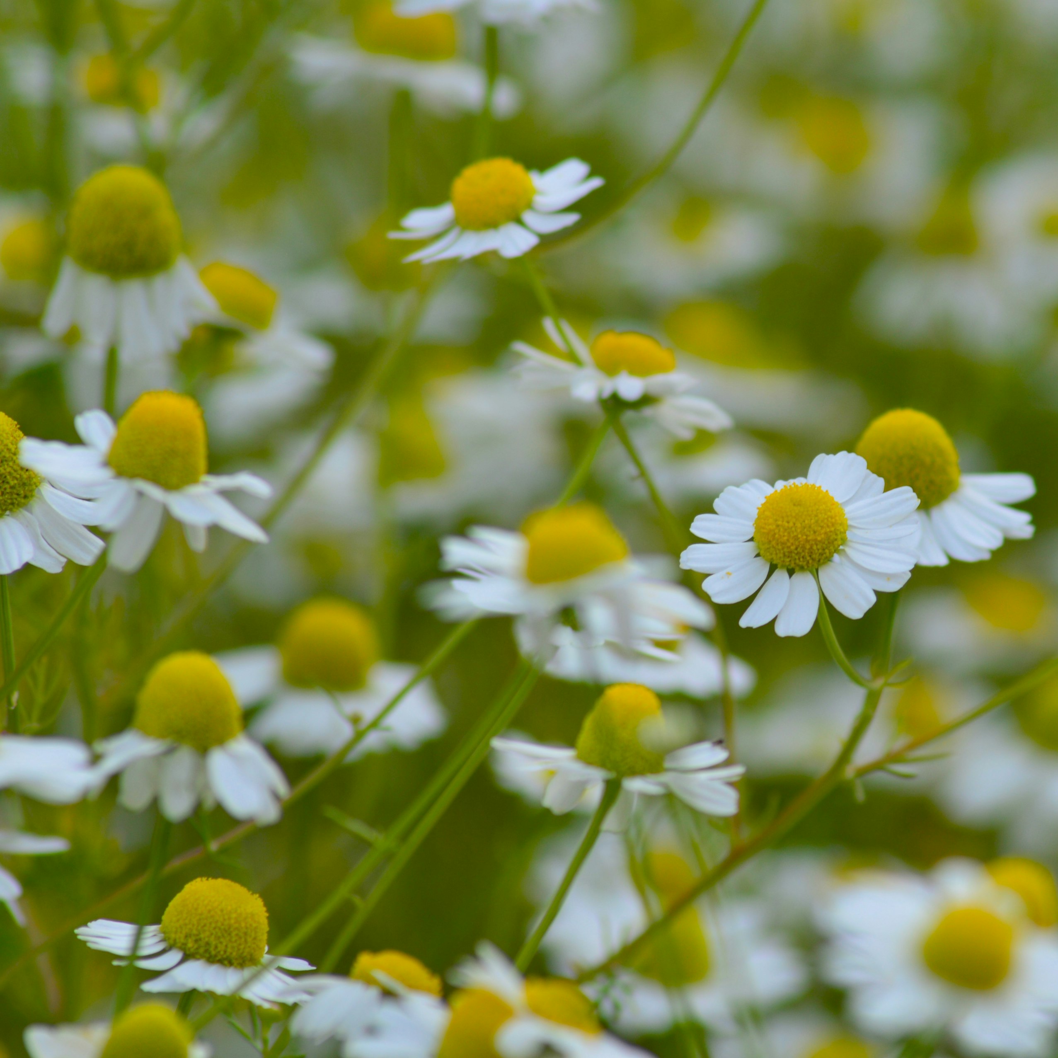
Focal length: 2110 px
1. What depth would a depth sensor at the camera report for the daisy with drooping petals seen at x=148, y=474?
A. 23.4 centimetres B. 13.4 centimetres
B
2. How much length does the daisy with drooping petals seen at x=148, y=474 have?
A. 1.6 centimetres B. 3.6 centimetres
A
